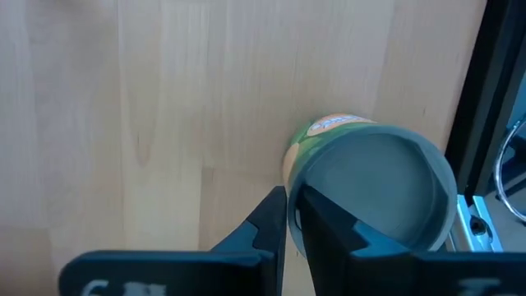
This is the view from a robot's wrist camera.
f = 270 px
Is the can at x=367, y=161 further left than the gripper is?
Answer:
No.
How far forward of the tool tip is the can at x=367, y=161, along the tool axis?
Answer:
The can at x=367, y=161: 1.2 centimeters.
